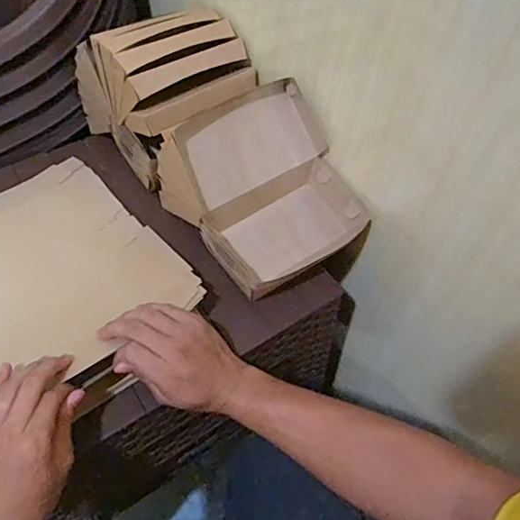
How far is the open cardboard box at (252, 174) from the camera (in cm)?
63.2
